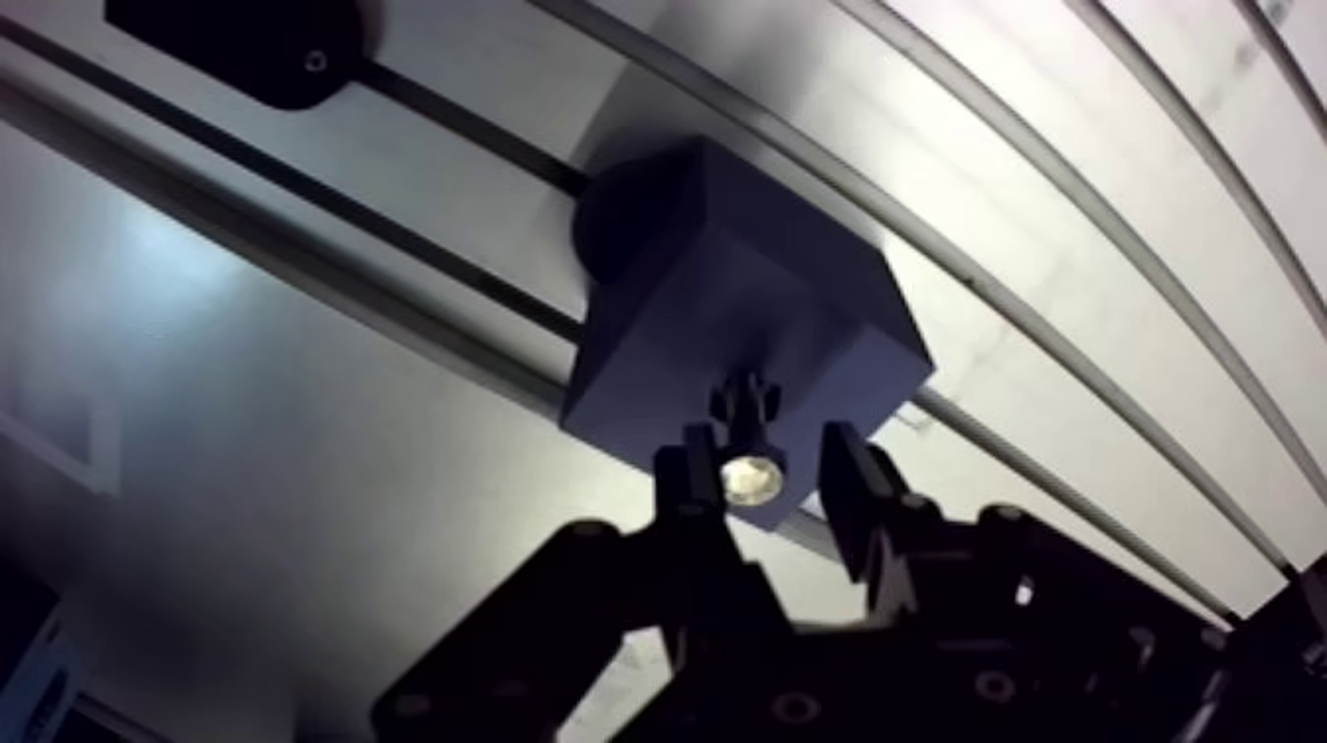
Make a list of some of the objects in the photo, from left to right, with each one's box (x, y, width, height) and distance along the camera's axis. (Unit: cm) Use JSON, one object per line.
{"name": "dark blue box", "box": [563, 140, 371, 388], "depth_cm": 17.8}
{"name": "black plastic part", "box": [711, 372, 79, 104], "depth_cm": 18.6}

